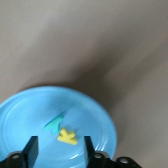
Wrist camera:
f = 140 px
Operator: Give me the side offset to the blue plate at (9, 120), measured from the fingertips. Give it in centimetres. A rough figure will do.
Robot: left by 8 cm
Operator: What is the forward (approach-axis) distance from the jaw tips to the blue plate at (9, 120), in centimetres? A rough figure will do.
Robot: 5 cm
